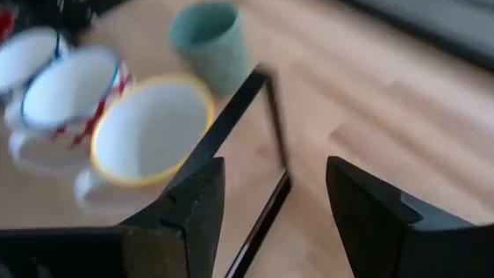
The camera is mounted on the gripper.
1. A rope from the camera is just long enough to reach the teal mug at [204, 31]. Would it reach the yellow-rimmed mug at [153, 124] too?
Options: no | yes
yes
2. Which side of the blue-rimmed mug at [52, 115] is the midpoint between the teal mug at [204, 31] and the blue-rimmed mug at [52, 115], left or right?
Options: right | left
right
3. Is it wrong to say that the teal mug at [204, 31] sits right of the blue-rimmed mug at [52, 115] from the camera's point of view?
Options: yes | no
no
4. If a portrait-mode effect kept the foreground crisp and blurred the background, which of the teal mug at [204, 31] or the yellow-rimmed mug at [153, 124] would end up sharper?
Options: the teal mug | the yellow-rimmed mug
the yellow-rimmed mug
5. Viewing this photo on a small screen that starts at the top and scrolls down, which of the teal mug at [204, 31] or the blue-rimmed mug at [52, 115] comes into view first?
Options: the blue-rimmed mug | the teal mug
the teal mug
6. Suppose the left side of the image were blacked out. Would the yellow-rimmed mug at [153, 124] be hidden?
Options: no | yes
yes
